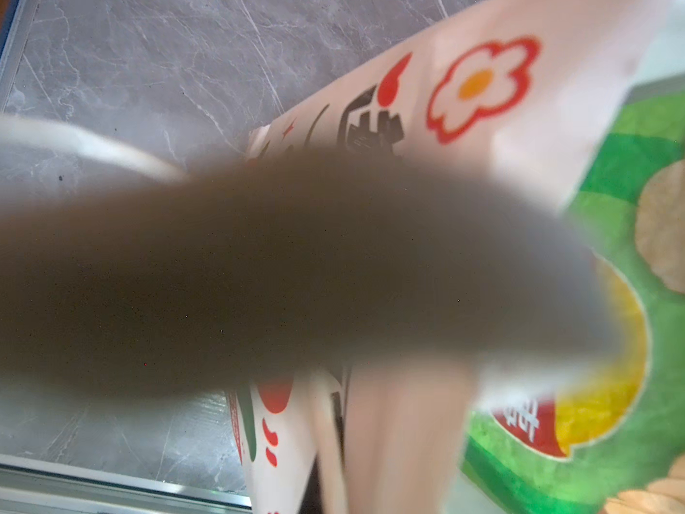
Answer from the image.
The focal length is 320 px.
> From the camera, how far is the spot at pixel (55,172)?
297 mm
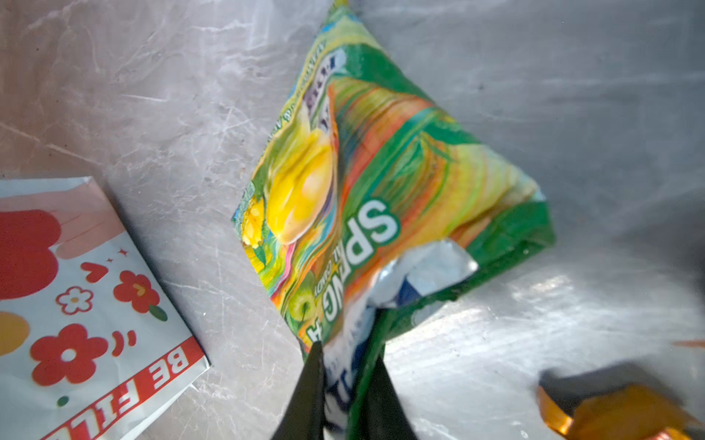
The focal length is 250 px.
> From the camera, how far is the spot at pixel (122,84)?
216 mm
